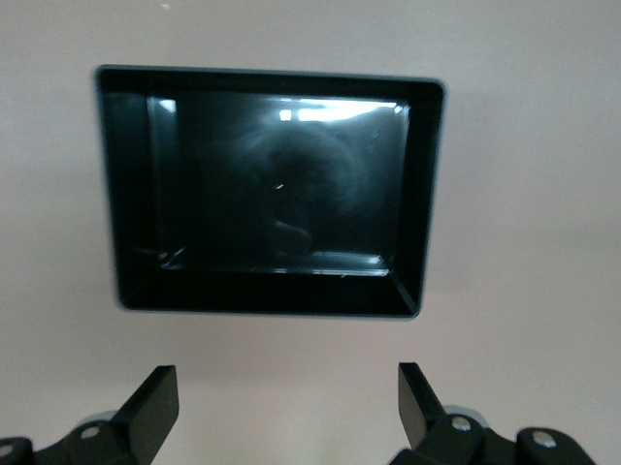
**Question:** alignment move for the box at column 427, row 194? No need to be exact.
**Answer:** right: 13 centimetres and up: 7 centimetres

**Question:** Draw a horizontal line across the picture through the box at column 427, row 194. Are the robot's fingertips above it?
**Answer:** no

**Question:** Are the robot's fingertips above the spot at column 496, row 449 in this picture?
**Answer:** yes

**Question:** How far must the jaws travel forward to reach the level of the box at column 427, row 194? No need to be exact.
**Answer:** 23 centimetres

